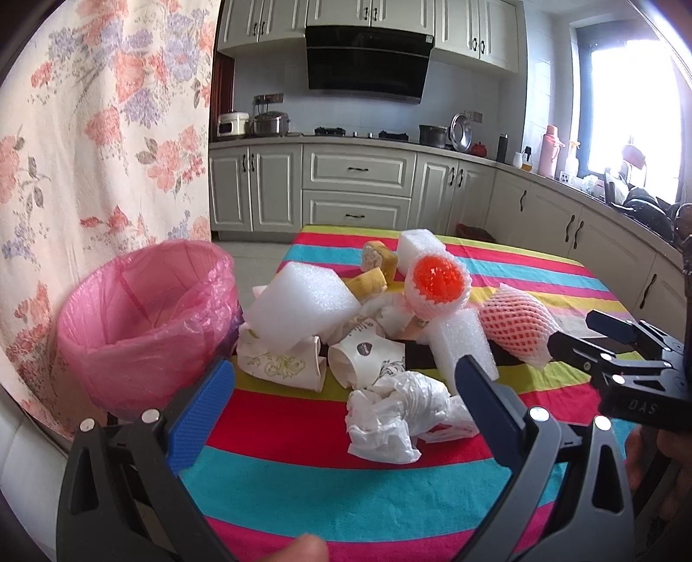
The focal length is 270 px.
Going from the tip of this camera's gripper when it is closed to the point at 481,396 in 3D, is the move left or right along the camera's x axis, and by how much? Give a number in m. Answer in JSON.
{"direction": "right", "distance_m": 0.052}

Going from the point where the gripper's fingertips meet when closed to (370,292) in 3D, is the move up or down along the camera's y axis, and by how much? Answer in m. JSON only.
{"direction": "up", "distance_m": 0.025}

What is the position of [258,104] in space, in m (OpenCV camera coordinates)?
(-0.745, -1.575, 1.859)

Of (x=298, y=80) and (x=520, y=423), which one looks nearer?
(x=520, y=423)

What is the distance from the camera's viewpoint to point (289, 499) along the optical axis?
14.9 centimetres

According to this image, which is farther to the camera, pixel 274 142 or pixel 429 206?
pixel 429 206

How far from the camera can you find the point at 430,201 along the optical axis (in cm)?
171.8

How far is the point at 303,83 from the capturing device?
174.9 cm

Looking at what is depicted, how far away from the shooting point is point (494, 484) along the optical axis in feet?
0.495

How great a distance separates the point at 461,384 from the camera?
10.2 cm

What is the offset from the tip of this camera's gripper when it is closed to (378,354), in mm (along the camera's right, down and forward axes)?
(31, 27, 98)

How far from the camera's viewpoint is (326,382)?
0.250 metres

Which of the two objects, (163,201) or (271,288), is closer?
(271,288)

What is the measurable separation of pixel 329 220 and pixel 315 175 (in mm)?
336

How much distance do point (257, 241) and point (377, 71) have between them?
64.73 inches

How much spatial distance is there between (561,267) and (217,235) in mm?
2234

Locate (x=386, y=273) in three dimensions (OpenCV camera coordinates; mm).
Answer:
(61, -15, 383)

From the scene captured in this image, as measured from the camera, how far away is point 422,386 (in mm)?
179

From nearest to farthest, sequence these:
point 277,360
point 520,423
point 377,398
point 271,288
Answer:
point 520,423 → point 377,398 → point 271,288 → point 277,360

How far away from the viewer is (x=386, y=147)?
155.1 centimetres

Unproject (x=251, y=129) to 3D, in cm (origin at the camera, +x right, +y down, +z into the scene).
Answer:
(-72.7, -121.3, 174.2)

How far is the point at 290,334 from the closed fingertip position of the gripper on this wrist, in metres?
0.087

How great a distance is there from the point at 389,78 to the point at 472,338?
2.126 meters

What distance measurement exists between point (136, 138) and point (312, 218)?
154.6 centimetres

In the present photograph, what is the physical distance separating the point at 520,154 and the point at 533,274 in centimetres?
148.7

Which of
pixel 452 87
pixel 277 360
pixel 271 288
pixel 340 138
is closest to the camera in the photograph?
pixel 271 288

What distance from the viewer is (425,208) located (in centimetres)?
174.6
